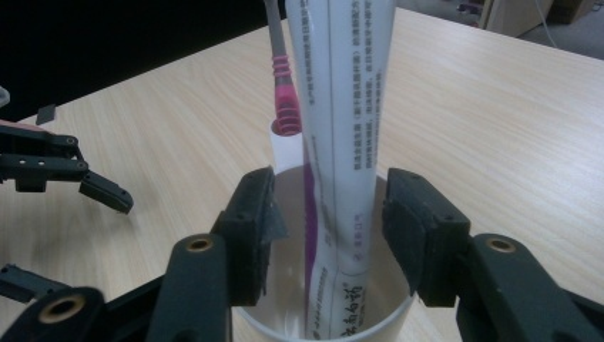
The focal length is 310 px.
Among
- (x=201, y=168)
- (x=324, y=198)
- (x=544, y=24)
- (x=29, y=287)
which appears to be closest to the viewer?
(x=324, y=198)

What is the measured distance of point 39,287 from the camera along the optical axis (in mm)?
184

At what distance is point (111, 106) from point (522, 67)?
1.647ft

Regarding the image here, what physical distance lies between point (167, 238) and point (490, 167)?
0.875 feet

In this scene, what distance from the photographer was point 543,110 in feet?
0.959

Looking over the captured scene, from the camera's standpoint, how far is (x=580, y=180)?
0.762ft

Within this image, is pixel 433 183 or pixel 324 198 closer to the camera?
pixel 324 198

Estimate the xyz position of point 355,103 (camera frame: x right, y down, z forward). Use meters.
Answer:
(0.017, -0.021, 0.099)

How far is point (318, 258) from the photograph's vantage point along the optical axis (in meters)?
0.134

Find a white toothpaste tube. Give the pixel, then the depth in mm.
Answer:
(342, 134), 101 mm

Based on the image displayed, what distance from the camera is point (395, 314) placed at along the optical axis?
0.247 ft

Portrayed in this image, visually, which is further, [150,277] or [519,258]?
[150,277]

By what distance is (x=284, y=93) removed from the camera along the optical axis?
15.4 cm

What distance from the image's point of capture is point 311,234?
5.34 inches

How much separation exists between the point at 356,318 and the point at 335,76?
0.100 metres

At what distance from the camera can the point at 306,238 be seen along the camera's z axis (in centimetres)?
14.0

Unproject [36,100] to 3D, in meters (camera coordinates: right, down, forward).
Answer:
(-0.421, -0.112, 0.488)

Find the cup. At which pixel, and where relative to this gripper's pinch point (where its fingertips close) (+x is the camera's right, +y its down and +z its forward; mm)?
[399,314], offset (15, 29, -36)

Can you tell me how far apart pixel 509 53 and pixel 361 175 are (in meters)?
0.380
